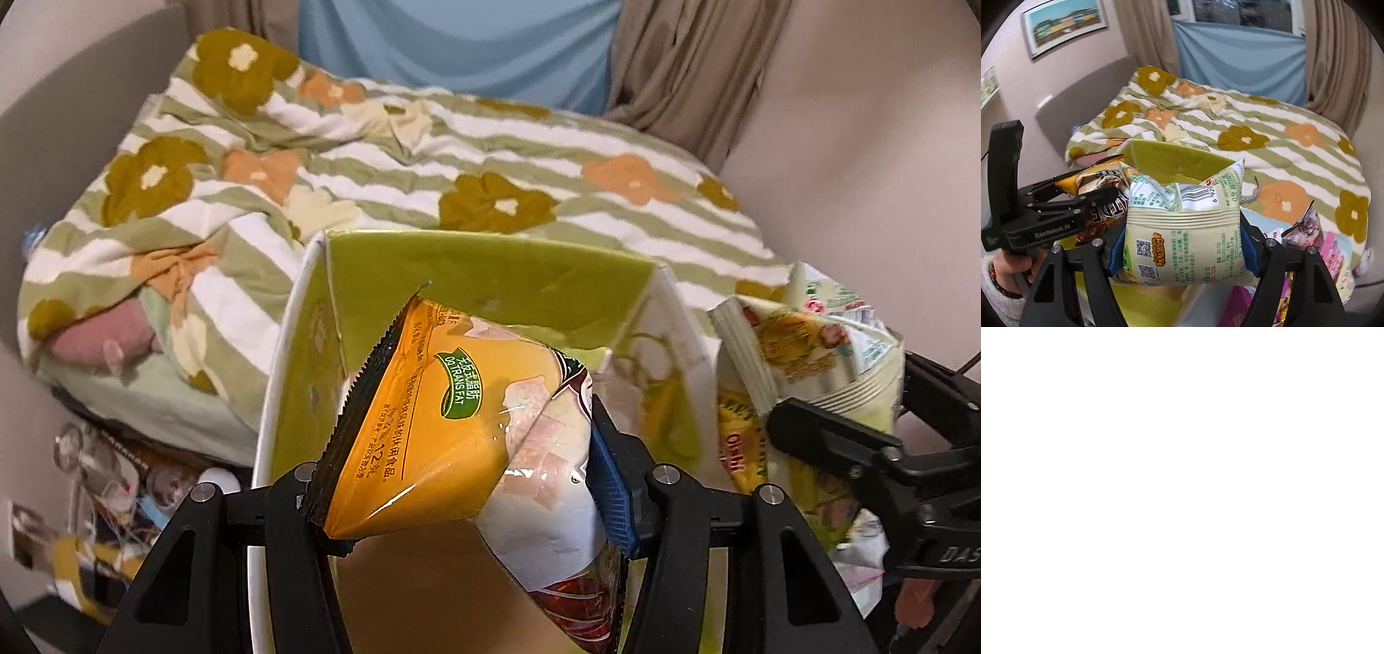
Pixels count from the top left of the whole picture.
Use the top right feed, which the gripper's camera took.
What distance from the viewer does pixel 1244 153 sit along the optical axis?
2.020 ft

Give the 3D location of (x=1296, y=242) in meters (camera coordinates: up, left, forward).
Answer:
(-0.120, -0.196, 0.191)

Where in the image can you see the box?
(1173,156)

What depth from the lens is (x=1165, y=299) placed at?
0.211 metres

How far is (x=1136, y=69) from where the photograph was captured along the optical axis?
1.225m

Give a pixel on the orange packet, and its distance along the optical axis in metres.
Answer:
[1092, 176], 0.189 metres

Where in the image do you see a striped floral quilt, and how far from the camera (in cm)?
(1258,120), 78.7 cm

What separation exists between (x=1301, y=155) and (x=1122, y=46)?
5.665 ft

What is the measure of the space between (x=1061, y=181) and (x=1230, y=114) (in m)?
0.902

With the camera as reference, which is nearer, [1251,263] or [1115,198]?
[1251,263]

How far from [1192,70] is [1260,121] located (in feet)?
3.032

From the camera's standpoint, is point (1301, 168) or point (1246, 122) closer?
point (1301, 168)

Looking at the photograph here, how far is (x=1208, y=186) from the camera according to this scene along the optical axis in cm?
10.5

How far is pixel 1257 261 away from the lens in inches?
2.51

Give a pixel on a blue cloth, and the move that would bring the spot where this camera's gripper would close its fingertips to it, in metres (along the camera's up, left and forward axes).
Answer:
(1240, 55), offset (1.032, -0.494, 0.847)

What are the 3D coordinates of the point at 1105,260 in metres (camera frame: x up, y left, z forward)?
(-0.047, 0.040, 0.064)

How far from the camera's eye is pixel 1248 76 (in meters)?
1.100

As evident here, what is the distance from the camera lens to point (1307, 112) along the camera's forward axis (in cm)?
78.8

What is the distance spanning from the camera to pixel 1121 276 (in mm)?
79

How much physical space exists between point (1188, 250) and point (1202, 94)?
1.057 metres

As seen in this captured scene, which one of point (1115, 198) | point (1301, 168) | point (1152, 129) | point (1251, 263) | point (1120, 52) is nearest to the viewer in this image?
point (1251, 263)
